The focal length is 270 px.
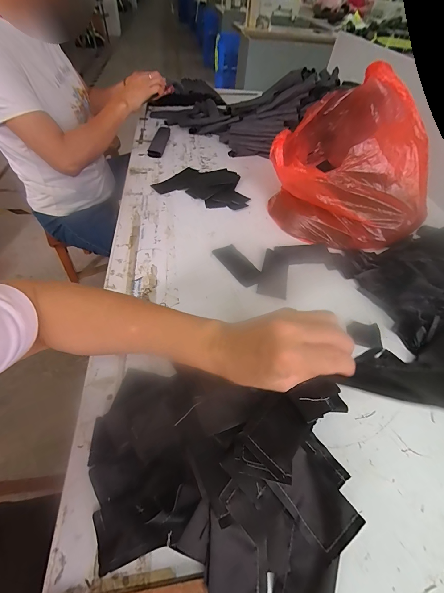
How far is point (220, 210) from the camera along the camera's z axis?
668 mm

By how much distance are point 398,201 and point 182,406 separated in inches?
21.89

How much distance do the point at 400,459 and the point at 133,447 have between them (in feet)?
1.092

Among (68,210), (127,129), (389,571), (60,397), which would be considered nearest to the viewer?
(389,571)

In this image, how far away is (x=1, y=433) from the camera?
995 mm

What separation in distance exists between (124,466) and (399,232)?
63.6cm

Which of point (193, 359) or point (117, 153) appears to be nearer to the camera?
point (193, 359)

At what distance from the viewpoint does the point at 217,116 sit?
93.1 centimetres

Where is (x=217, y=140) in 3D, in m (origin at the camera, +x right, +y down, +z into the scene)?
(-0.016, -0.534, 0.924)

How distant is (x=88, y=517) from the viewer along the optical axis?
28.4 centimetres

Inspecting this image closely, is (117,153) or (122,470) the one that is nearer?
(122,470)

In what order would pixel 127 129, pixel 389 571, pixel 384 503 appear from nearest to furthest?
1. pixel 389 571
2. pixel 384 503
3. pixel 127 129

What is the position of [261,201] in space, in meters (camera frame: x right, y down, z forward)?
(0.105, -0.250, 0.707)

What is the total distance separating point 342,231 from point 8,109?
0.818 metres

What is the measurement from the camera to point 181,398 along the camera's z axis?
1.072ft

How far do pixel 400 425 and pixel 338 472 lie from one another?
0.411 feet

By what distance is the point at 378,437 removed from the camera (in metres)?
0.361

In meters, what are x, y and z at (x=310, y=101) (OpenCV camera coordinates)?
(0.261, -0.578, 0.799)

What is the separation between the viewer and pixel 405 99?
0.532 metres

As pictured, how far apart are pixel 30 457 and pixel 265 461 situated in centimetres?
110.1

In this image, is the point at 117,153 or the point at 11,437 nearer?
the point at 11,437

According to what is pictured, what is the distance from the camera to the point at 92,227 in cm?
91.9

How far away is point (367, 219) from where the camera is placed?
0.543 metres
